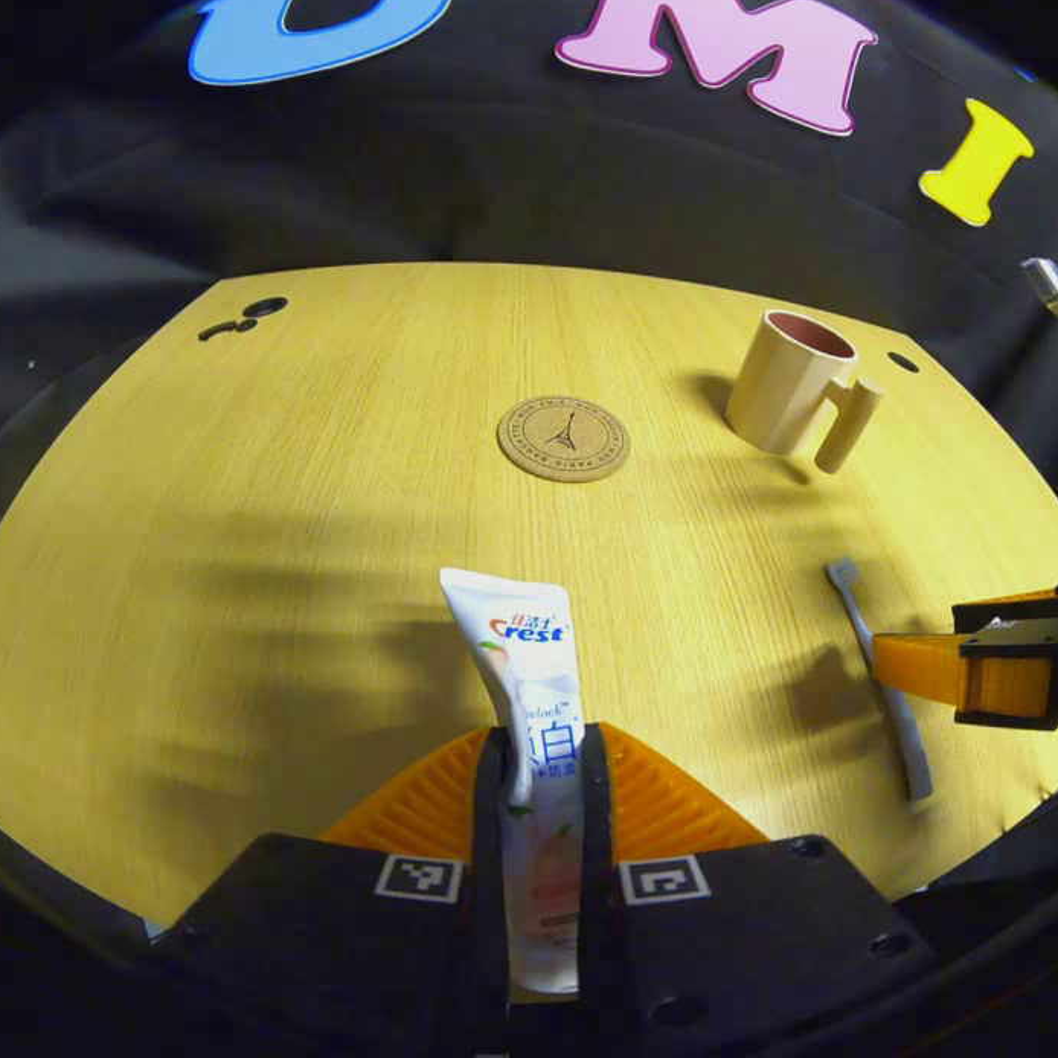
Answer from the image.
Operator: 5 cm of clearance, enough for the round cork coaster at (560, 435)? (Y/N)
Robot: N.
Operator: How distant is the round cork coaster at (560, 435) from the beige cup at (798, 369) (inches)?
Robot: About 6.9 in, straight-line.
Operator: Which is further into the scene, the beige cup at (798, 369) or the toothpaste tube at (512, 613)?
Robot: The beige cup lies farther out.
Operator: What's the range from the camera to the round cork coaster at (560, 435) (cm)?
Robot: I'd estimate 32.4 cm.
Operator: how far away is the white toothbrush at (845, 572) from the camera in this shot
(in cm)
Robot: Maybe 27.1 cm.
